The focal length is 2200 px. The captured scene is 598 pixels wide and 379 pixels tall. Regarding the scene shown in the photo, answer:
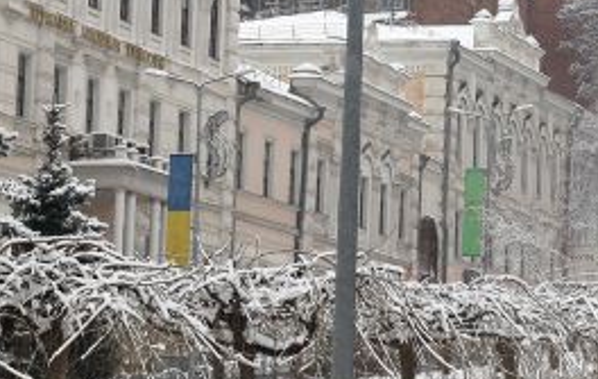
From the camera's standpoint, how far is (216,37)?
67463 mm

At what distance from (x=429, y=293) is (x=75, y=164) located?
21.8m

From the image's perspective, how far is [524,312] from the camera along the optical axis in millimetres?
37575

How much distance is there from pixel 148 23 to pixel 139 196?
271 inches

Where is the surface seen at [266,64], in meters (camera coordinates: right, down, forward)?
(-1.17, -4.44, 78.65)

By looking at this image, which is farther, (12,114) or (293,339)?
(12,114)

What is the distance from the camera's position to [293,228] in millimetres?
71648

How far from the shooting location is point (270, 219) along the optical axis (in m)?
69.8

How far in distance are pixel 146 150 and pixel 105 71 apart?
2.45m

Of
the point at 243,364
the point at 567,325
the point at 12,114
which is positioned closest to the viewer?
the point at 243,364

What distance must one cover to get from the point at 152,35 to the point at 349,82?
44.5 m

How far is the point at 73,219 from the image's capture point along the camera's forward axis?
132 ft

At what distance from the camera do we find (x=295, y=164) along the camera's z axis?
237 feet

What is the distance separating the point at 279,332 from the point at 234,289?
227cm

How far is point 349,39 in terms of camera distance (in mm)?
18989

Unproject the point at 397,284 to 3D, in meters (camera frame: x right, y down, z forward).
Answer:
(1.51, 1.46, 33.86)

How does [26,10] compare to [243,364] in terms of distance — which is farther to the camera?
[26,10]

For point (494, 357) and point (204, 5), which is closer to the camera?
point (494, 357)

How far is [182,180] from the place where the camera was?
47.4 metres

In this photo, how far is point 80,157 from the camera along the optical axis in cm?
5715

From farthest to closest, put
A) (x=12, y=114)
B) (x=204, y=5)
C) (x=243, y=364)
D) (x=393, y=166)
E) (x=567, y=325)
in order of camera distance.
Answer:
(x=393, y=166) → (x=204, y=5) → (x=12, y=114) → (x=567, y=325) → (x=243, y=364)

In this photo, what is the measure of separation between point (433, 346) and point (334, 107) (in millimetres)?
38126

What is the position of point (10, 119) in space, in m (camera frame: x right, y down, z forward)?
(-7.05, -1.72, 54.58)
